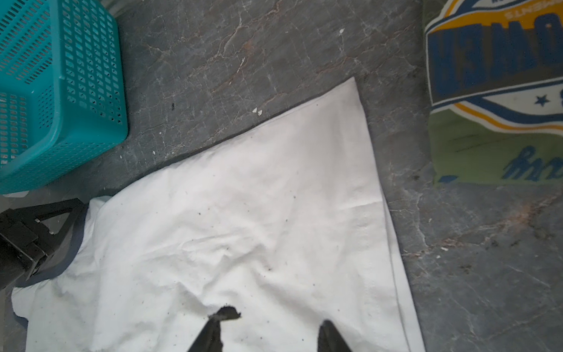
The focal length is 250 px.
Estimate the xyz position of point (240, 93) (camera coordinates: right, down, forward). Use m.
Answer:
(-0.048, -0.087, 0.291)

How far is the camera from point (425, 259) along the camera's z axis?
203mm

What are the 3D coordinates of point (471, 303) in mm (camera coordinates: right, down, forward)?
(138, 87, 188)

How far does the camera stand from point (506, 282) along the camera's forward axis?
0.598 ft

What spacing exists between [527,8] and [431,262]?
17.0cm

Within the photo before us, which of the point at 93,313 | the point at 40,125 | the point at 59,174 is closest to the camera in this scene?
the point at 93,313

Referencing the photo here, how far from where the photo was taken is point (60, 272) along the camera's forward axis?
15.91 inches

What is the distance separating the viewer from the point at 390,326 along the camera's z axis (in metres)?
0.206

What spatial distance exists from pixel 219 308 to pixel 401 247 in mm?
195

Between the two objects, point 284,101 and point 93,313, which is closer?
point 284,101

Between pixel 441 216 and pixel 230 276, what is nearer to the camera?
pixel 441 216

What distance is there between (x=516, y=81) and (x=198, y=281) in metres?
0.321

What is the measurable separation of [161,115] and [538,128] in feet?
1.210

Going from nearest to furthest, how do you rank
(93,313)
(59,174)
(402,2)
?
(402,2) < (93,313) < (59,174)

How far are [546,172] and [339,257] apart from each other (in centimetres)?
14.6

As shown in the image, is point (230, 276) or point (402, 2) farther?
point (230, 276)

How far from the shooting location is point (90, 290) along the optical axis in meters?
0.370

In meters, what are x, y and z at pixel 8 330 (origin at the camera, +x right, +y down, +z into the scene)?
(-0.539, 0.285, 0.468)

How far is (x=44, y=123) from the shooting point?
18.65 inches

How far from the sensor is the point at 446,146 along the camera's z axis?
18.0 cm

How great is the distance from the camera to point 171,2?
1.159 ft

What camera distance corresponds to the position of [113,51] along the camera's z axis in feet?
1.207

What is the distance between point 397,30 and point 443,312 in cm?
21.9
